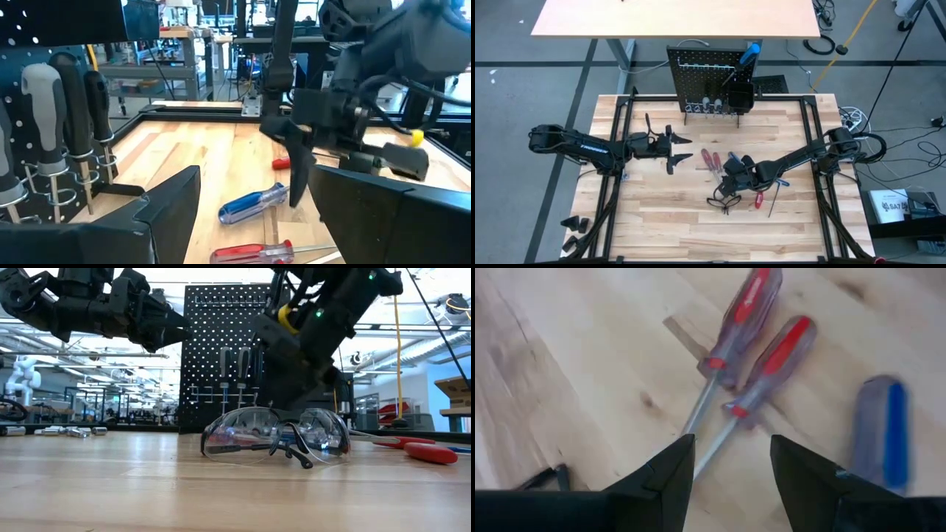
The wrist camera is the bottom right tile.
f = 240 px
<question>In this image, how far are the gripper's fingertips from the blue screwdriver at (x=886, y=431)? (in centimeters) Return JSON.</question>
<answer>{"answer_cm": 8.8}</answer>
